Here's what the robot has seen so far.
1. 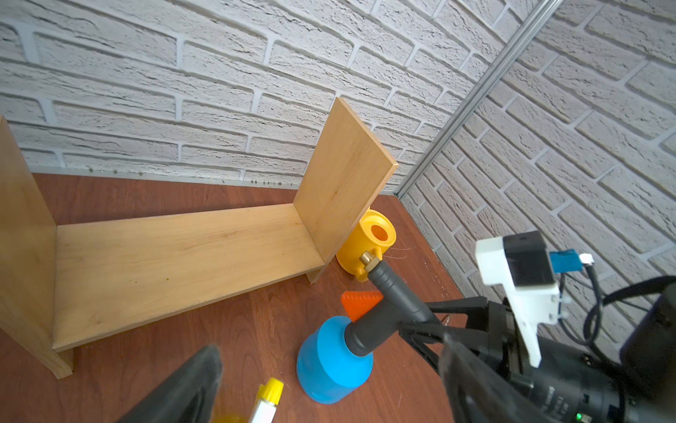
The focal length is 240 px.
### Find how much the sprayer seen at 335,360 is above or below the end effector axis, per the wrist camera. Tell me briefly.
You need 20.9 cm down.

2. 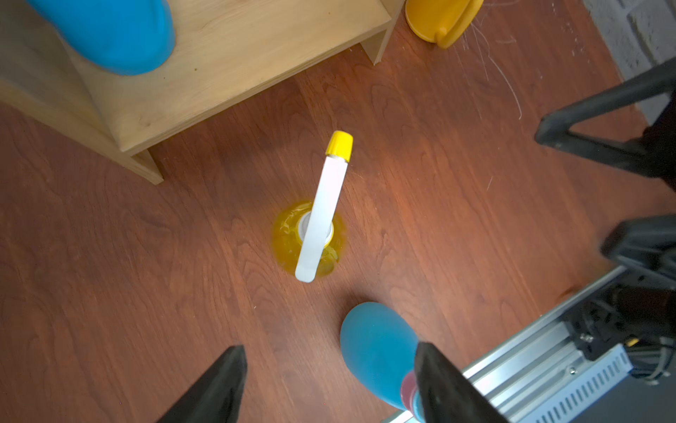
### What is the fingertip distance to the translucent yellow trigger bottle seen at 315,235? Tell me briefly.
approx 6.9 cm

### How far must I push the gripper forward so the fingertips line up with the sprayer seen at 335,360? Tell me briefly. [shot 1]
Estimated 13.7 cm.

